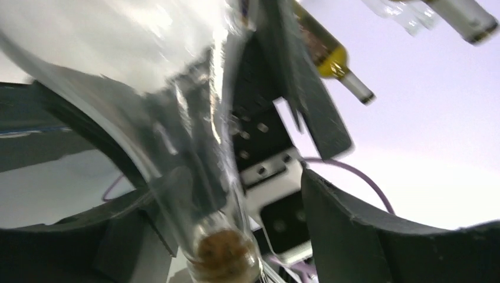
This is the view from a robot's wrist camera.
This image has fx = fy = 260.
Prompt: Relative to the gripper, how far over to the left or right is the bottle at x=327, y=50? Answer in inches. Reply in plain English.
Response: Seen from the wrist camera, the bottle at x=327, y=50 is offset from the fingertips by 5.5 in right.

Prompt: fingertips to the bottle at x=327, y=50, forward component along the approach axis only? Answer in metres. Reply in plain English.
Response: The fingertips would draw level with the bottle at x=327, y=50 after a forward move of 0.359 m.

